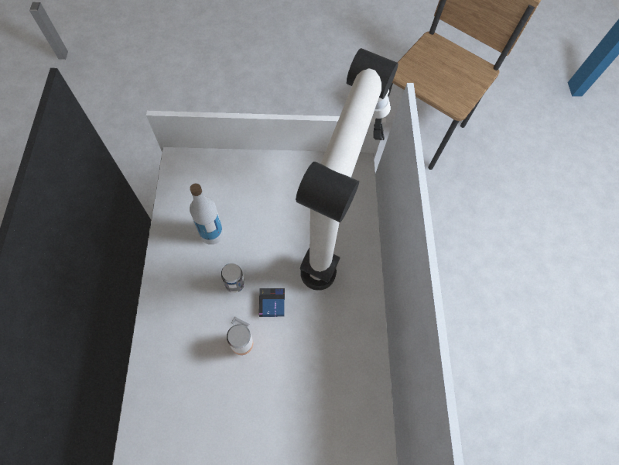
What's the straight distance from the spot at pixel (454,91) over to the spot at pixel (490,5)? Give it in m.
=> About 0.4m.
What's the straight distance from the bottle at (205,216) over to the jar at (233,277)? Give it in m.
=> About 0.2m.
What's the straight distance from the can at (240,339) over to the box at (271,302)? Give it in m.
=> About 0.2m.
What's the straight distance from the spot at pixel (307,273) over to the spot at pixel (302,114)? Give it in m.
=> About 1.5m.
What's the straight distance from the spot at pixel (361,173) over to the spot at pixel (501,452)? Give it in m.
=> About 1.4m.
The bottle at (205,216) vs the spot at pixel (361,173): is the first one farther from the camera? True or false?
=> False.
